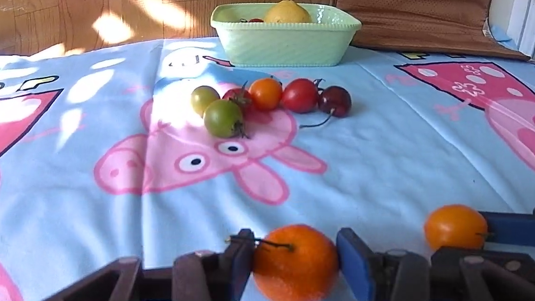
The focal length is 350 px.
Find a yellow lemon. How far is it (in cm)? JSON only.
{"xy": [288, 10], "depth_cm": 42.3}
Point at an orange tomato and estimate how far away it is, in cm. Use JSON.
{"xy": [456, 226], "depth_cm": 16.5}
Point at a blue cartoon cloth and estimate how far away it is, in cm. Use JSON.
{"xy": [52, 168], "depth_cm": 20.8}
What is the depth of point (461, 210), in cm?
17.0
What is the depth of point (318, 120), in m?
0.29
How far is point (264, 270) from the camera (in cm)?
13.3
